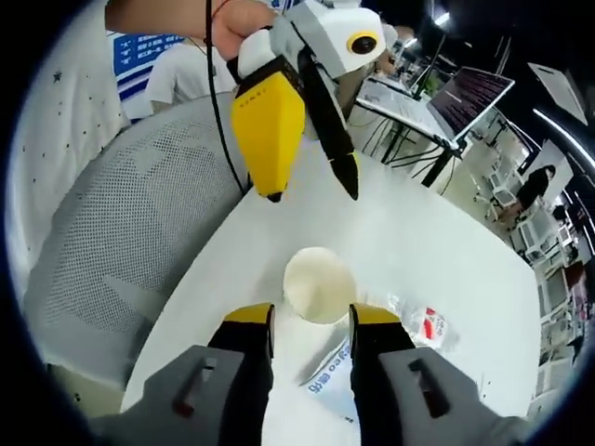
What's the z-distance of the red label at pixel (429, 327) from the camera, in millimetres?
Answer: 174 millimetres
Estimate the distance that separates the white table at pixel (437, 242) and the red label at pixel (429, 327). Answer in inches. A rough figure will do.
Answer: 9 inches
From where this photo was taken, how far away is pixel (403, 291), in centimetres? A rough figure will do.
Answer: 26 centimetres
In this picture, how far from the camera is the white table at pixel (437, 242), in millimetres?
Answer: 342 millimetres
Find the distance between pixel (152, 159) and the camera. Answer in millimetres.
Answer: 171 millimetres
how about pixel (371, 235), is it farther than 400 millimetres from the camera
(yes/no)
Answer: no
